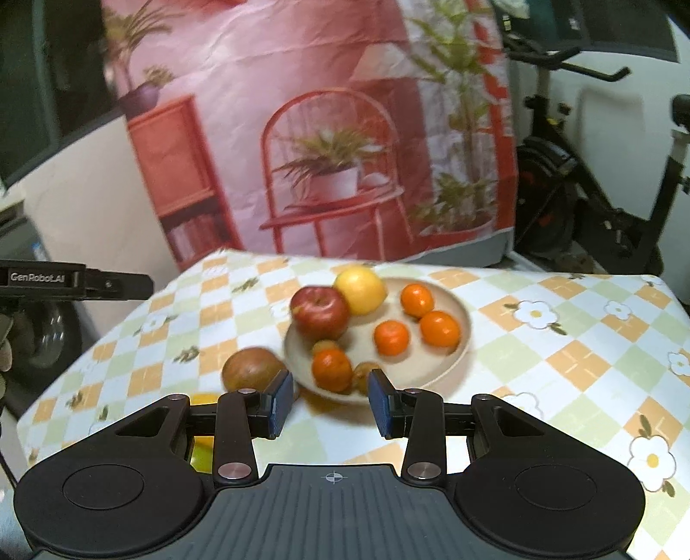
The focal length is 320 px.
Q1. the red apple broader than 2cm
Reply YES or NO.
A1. YES

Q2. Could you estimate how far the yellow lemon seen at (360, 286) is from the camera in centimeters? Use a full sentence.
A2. Along the camera's viewing axis, the yellow lemon seen at (360, 286) is 35.4cm out.

